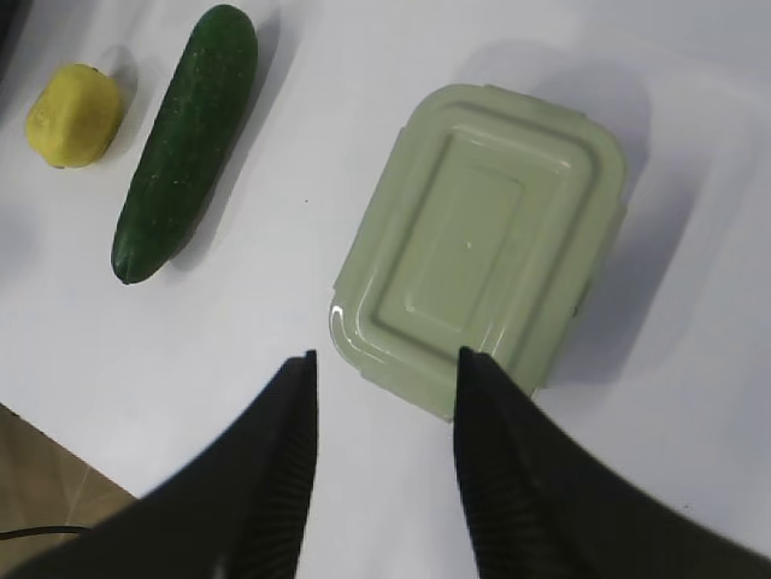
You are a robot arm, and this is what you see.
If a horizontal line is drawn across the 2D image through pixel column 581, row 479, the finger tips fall above it.
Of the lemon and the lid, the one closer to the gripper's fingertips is the lid.
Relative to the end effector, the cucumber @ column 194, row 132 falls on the left.
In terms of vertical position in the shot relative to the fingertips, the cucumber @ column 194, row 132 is further up.
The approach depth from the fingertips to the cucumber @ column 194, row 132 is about 9.7 in.
